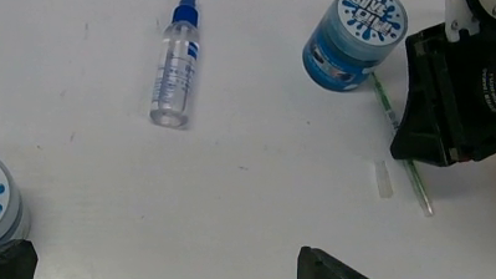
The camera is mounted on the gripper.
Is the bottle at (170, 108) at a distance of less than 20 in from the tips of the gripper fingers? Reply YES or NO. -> YES
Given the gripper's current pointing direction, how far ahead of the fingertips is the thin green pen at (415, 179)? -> Approximately 8.1 in.
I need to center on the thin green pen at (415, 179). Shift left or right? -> My answer: right.
